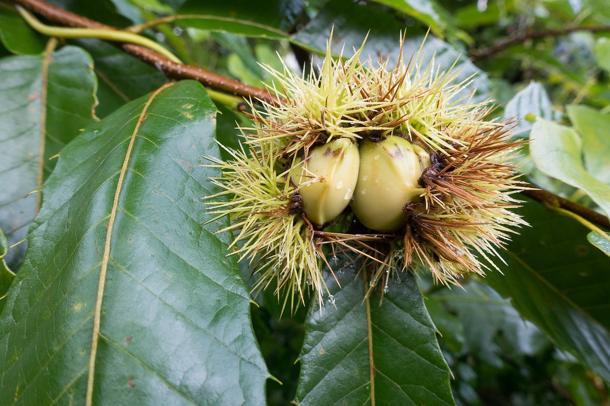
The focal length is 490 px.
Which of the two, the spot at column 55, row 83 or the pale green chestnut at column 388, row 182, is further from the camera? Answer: The spot at column 55, row 83.
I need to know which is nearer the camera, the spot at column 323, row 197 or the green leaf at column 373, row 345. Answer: The spot at column 323, row 197.
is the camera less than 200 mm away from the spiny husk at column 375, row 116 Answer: Yep.
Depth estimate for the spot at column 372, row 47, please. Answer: About 203 mm.
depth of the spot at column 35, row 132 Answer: About 174 mm.
